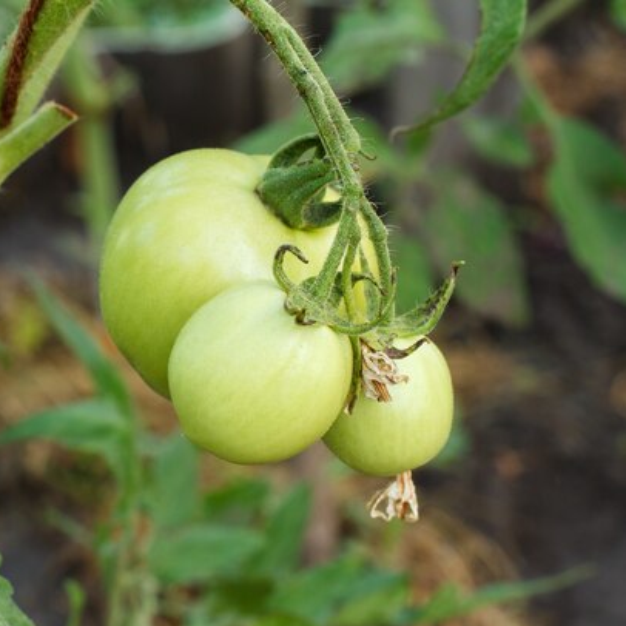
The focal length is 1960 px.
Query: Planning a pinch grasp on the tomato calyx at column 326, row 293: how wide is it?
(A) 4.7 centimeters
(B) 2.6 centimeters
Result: B
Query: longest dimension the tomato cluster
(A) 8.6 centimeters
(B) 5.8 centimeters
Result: A
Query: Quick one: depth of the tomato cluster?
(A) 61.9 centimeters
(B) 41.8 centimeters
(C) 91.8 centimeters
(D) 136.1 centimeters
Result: B
